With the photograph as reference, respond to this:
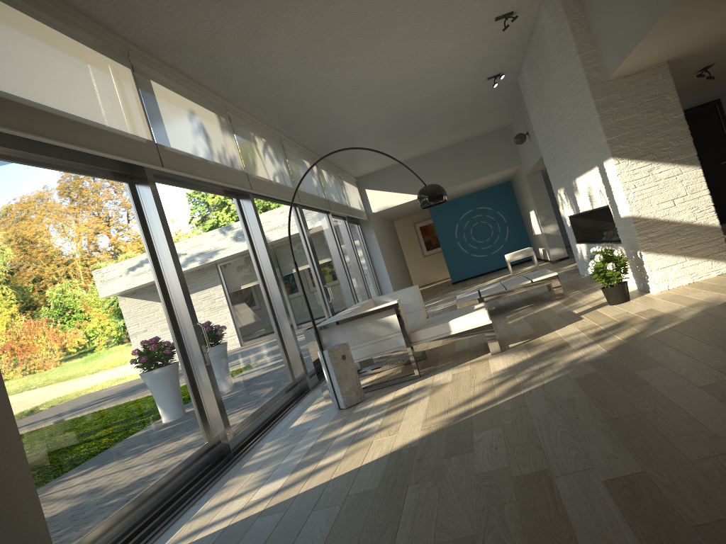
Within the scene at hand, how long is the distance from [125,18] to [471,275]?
44.7 feet

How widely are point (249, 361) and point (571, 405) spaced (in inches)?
116

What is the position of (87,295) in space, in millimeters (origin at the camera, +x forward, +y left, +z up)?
(3567, 1563, -181)

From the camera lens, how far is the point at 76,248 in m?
3.61

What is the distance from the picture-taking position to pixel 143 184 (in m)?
4.45

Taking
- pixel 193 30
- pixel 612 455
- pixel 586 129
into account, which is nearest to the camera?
pixel 612 455

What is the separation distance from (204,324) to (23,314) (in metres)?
1.74

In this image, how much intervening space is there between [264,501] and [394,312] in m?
2.36

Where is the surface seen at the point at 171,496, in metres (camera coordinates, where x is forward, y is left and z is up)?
(3.69, 1.12, -1.36)

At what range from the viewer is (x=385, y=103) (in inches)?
329

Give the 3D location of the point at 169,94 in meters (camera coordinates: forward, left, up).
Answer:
(4.98, 1.54, 1.34)

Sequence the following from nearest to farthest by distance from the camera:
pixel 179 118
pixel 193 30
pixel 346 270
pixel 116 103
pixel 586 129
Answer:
1. pixel 116 103
2. pixel 193 30
3. pixel 179 118
4. pixel 586 129
5. pixel 346 270

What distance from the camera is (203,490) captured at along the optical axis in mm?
3759

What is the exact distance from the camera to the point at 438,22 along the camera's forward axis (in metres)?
6.04

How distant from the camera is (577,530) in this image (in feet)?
6.26

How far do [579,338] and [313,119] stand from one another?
15.4ft

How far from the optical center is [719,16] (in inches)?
179

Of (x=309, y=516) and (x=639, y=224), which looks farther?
(x=639, y=224)

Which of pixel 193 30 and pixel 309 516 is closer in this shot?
pixel 309 516

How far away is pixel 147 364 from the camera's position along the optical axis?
395 cm

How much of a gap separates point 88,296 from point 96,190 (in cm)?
79

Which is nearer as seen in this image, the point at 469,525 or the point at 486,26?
the point at 469,525

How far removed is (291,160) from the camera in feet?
27.7
